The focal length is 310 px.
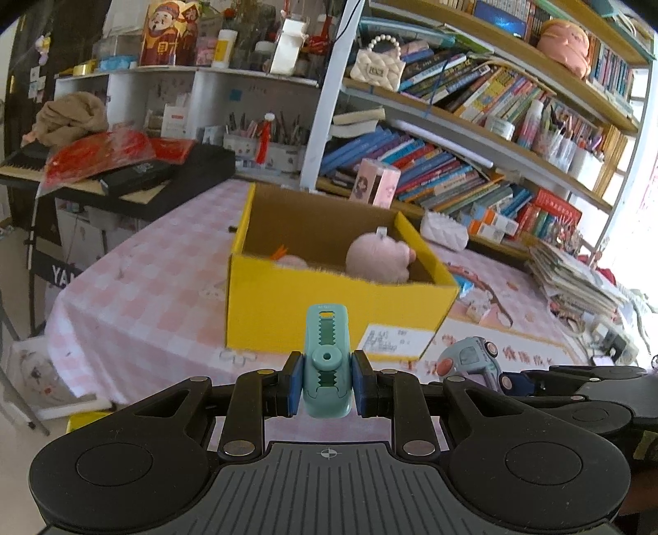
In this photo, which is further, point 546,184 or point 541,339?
point 546,184

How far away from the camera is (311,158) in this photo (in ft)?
2.433

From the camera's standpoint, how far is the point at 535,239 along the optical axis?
862 millimetres

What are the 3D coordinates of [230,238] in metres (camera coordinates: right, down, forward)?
(-0.176, -0.080, 0.513)

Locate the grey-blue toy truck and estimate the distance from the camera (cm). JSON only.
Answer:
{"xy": [473, 362], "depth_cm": 19.1}

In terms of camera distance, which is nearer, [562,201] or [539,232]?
[562,201]

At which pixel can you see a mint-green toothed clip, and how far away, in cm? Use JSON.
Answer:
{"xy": [327, 362], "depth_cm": 12.5}

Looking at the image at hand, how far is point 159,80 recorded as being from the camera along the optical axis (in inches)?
35.07

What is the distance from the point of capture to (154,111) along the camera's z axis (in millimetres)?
925

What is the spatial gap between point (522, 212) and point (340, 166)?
57.7 centimetres

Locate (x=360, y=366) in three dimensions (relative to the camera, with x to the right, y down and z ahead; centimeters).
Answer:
(1.1, 3.1, 11.5)

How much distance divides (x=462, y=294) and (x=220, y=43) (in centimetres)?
92.0

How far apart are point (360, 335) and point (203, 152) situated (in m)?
0.691

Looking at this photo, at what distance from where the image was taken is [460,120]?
65.7 centimetres

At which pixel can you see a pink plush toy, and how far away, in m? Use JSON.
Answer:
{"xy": [381, 257], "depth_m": 0.355}

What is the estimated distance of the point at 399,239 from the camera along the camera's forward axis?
465mm

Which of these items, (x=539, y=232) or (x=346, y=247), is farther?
(x=539, y=232)

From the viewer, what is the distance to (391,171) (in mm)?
553

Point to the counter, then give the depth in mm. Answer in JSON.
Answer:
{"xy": [136, 296], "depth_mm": 336}

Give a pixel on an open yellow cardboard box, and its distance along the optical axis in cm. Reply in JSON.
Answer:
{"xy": [281, 302], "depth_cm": 28.8}

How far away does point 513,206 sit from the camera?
0.806 meters

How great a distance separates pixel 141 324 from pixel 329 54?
2.323ft
